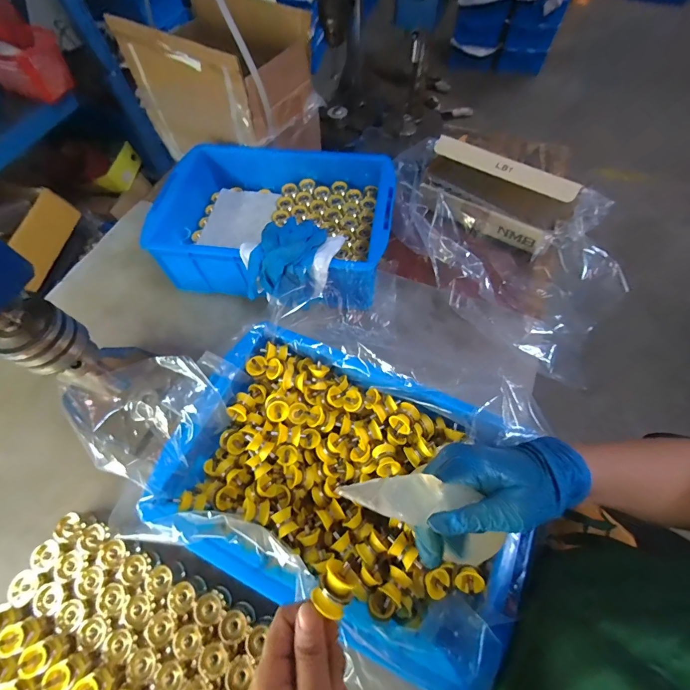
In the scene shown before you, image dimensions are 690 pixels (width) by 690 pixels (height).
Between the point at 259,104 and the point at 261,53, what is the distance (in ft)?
0.502

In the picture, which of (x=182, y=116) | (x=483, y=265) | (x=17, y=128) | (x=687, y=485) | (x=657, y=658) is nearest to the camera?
(x=657, y=658)

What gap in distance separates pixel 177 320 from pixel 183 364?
0.242 metres

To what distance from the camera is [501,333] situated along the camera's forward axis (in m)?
0.507

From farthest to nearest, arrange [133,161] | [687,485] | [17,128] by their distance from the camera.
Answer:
[133,161]
[17,128]
[687,485]

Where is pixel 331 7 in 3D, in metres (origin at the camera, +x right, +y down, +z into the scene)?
(-0.021, -0.541, 0.559)

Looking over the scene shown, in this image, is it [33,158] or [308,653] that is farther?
[33,158]

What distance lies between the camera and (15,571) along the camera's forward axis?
16.02 inches

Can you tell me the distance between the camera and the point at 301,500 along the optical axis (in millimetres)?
398

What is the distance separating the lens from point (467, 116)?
5.651ft

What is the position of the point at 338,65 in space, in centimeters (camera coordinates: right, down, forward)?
(-1.3, -53.0, 66.0)

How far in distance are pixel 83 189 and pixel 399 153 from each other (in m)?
1.162

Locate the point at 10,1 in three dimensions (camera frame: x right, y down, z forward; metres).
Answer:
(-0.896, -0.919, 0.932)

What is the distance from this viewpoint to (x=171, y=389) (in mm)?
362

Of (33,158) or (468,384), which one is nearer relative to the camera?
(468,384)

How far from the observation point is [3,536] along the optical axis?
427mm

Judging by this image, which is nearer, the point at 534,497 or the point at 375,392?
the point at 534,497

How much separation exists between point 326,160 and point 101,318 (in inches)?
18.02

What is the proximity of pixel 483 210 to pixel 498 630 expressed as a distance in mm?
548

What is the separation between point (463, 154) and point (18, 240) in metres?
1.141

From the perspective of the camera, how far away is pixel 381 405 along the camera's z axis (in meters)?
0.381

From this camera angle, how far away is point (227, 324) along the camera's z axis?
562mm

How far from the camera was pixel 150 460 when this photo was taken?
34.5 centimetres
